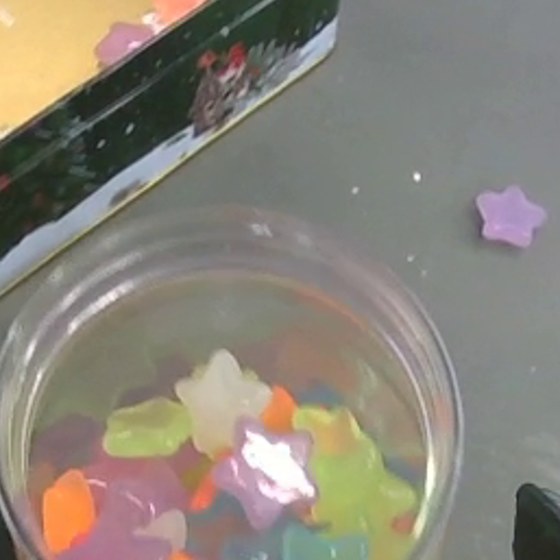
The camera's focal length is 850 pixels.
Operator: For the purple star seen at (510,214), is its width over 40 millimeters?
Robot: no
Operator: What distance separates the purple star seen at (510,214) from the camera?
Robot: 26.9 centimeters
